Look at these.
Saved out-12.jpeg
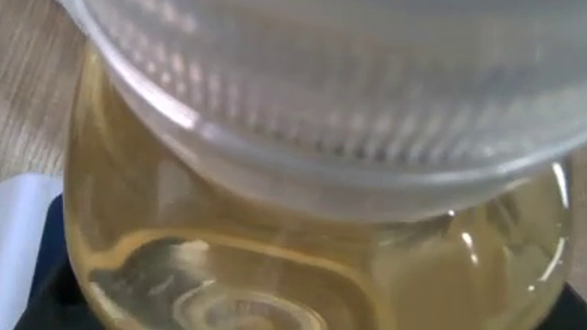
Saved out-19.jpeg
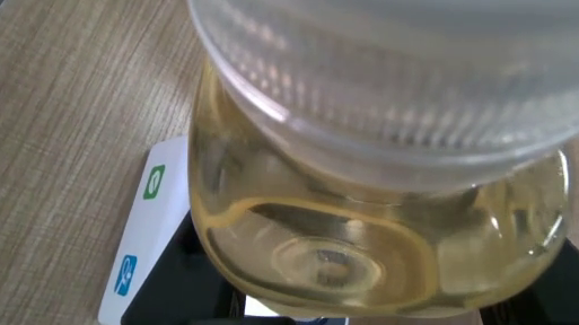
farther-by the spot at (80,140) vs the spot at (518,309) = 5.1 inches
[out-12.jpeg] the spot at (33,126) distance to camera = 9.2 inches
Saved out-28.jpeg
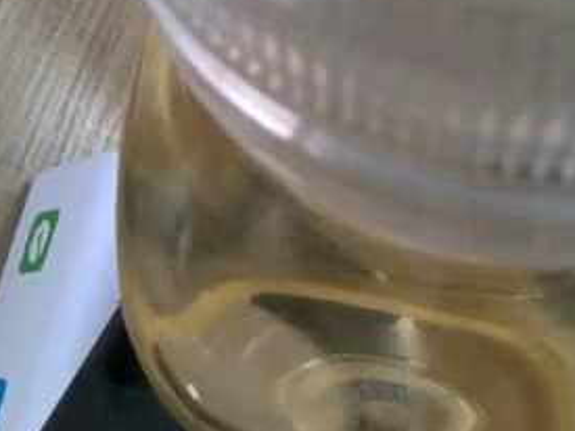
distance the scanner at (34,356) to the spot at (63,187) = 1.9 inches
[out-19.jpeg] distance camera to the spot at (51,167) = 7.4 inches
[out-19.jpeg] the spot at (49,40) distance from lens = 7.7 inches
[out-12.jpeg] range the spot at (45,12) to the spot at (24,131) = 2.7 inches
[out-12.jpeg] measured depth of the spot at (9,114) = 8.9 inches
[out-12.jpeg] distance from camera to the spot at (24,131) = 9.0 inches
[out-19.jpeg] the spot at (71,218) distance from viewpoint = 7.5 inches
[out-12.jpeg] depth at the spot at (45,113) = 9.4 inches
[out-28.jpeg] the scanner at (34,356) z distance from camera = 6.7 inches
